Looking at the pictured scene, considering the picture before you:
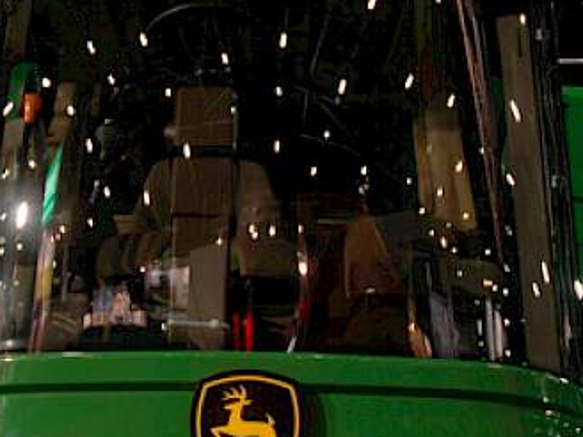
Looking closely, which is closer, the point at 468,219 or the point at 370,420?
the point at 370,420

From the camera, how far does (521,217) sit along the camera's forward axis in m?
3.14

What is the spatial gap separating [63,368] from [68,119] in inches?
33.3

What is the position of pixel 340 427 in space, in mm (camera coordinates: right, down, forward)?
(105, 452, 2572)

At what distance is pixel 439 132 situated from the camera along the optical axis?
3.20 m

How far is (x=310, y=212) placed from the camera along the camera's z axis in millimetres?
3018

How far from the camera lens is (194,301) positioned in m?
2.82

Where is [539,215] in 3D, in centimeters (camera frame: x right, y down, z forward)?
(66, -1, 320)

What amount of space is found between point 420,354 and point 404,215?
0.41 m

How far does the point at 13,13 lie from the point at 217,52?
60cm

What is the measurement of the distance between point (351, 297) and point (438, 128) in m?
0.62

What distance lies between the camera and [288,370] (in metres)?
2.58

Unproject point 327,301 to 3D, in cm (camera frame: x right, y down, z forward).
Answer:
(9, 20, 282)

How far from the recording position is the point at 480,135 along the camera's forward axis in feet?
10.5

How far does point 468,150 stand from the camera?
3165mm

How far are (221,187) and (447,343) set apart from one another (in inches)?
28.4

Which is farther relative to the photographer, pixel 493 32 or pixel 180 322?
pixel 493 32

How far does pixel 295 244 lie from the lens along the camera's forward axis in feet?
9.53

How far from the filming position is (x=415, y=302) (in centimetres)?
286

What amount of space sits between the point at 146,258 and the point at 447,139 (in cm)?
87
